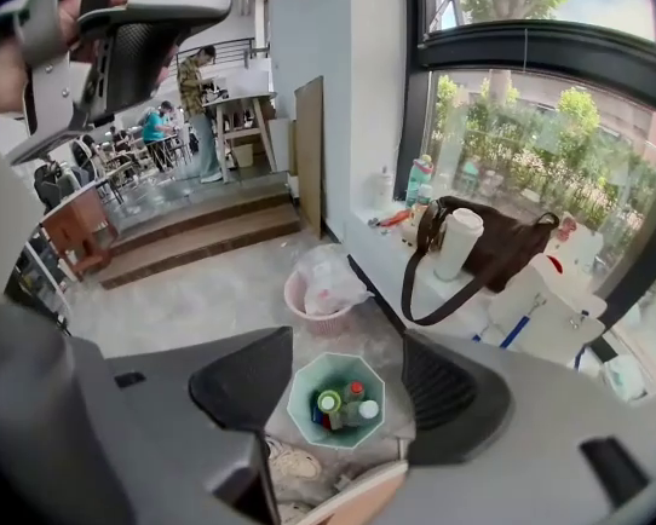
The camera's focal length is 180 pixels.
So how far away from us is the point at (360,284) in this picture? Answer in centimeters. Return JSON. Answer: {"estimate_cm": 58.7}
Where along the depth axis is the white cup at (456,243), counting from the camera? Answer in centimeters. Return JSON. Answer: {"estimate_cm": 37.8}
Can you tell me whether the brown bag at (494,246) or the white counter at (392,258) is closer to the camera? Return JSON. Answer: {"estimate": "brown bag"}
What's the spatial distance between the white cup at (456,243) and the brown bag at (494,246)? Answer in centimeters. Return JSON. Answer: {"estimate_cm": 12.1}
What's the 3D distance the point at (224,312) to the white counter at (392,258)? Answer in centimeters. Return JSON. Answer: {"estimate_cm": 84.5}
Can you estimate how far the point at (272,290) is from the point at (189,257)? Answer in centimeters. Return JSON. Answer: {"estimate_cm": 71.3}
